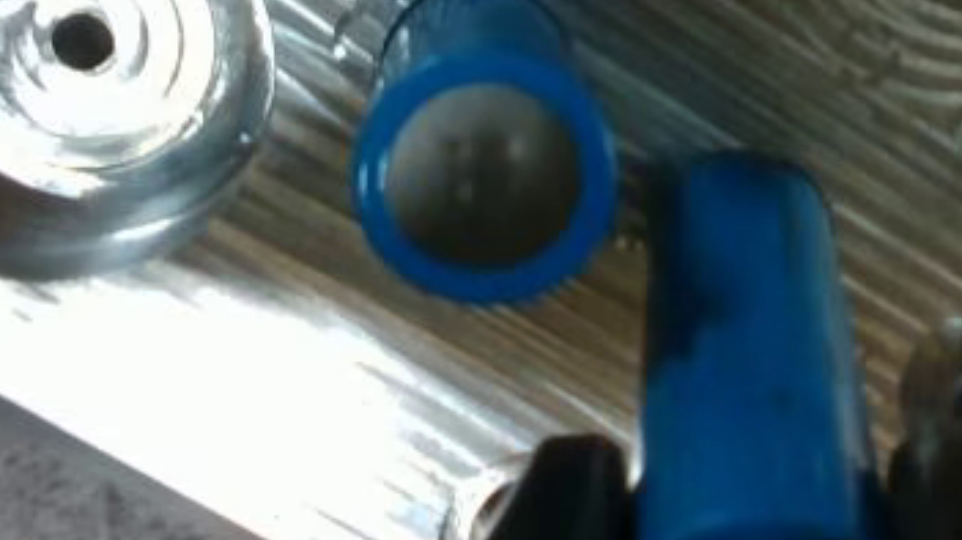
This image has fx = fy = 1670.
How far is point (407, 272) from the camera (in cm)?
11.4
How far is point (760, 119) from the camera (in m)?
0.162
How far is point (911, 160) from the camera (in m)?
0.164
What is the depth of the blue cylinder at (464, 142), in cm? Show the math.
True size ≈ 1.7 cm
Edges: (357, 142), (609, 142)
Size in pixels = 609 - 357 = 252 px
Depth = focal length · true size / size in pixels = 1670 · 1.7 / 252 = 11.3 cm
